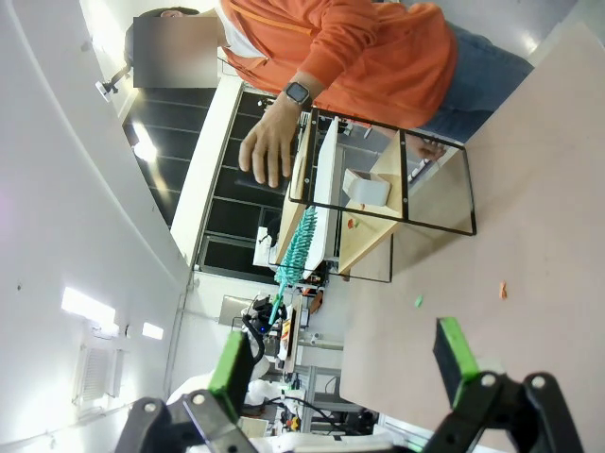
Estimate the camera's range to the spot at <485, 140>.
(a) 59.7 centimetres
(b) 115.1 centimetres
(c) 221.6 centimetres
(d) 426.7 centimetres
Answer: (a)
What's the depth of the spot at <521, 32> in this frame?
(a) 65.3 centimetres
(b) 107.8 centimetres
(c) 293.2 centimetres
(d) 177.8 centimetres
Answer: (b)
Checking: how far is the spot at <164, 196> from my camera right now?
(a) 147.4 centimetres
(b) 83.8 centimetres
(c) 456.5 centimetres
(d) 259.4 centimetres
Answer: (c)
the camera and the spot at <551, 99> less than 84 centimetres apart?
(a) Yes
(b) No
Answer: (a)
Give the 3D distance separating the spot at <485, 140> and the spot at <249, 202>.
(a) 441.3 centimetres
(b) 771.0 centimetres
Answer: (a)
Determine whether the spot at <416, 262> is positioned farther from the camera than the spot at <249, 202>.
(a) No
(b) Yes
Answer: (a)
